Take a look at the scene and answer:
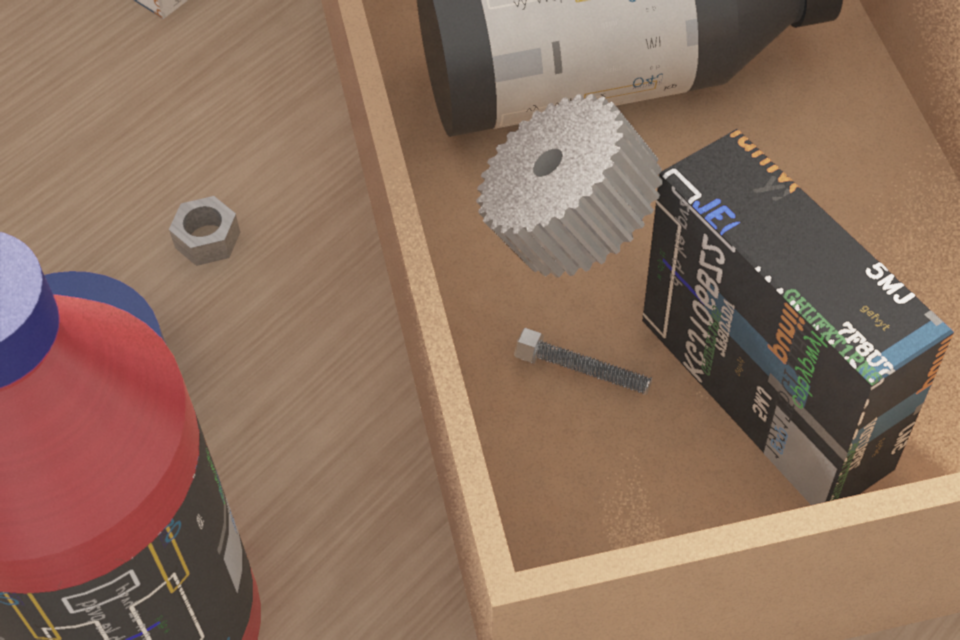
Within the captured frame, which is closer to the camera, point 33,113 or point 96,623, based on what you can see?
point 96,623

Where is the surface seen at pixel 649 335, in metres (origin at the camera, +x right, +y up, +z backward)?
(0.053, -0.005, -0.456)

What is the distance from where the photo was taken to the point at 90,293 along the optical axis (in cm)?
45.1

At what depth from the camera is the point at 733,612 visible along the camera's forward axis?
365 mm

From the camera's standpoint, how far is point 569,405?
0.443 metres

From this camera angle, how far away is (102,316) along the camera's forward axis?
0.315 meters

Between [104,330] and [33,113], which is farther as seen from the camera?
[33,113]

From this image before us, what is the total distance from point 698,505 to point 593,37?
0.153m

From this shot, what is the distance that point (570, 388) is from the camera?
446 millimetres

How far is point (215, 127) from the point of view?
1.690ft

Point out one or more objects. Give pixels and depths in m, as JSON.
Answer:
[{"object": "bolt", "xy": [578, 362], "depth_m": 0.444}, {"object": "box", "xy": [788, 320], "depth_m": 0.379}]

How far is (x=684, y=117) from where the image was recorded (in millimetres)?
508

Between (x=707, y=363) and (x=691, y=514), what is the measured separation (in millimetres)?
45

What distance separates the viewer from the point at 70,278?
455mm

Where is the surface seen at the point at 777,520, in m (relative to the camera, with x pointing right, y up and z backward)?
(0.069, -0.047, -0.339)

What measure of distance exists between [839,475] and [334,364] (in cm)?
15.8

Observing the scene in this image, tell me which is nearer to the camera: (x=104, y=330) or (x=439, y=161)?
(x=104, y=330)
